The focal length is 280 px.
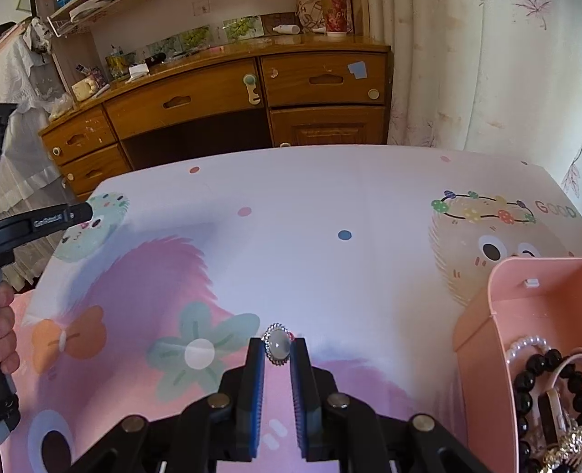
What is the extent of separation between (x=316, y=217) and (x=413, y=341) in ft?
0.409

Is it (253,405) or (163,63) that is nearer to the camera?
(253,405)

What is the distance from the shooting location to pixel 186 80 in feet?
2.115

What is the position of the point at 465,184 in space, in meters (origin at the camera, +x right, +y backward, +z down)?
(0.183, -0.250, -0.060)

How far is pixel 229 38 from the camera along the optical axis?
0.968 metres

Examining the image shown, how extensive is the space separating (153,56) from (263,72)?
2.058 ft

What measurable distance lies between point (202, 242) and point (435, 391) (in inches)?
8.00

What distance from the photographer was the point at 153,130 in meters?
0.744

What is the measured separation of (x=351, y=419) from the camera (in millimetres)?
64

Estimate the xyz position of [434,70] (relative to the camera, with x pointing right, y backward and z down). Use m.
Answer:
(0.277, -0.418, -0.330)

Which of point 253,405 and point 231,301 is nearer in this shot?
point 253,405

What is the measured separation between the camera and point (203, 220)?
24.4 centimetres

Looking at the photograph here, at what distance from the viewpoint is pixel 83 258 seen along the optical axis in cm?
23.3

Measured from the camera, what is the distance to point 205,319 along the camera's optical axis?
0.174m

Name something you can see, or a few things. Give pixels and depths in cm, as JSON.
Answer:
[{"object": "tabletop", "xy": [321, 196], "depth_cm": 24.9}, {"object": "pale oval stone", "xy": [278, 344], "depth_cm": 11.5}]

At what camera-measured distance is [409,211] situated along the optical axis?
22.7 centimetres

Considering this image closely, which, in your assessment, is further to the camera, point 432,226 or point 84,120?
point 84,120

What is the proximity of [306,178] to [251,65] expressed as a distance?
545 millimetres
